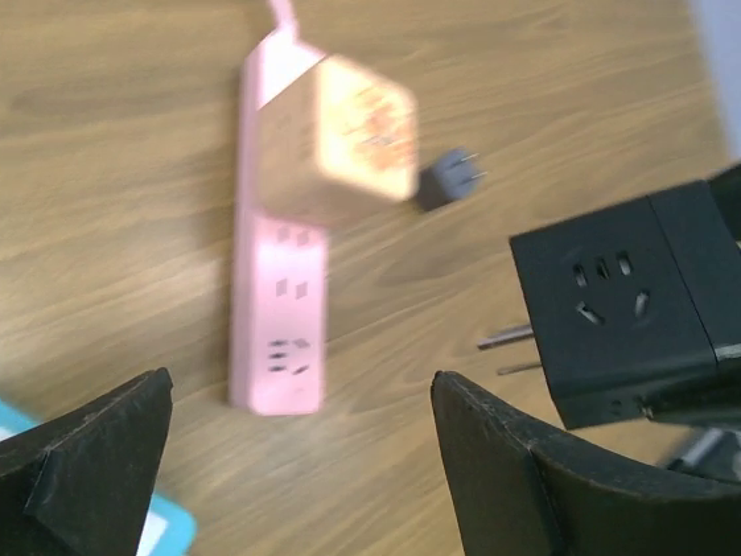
does the gripper need to shift left to line up with the pale block at pixel (358, 126)
Yes or no?
Answer: no
Tell me the along-axis distance from the gripper's tips to the pink power strip at pixel (279, 311). Give it in mm. Number only.
Answer: 91
Going 54 millimetres along the direction the fingers point: short of the pale block at pixel (358, 126) still? Yes or no?
Answer: yes
Give me the side offset to the pink power strip at pixel (279, 311), measured from the fingertips. Give it in mm. Number only. Count right as positive.
Answer: -16
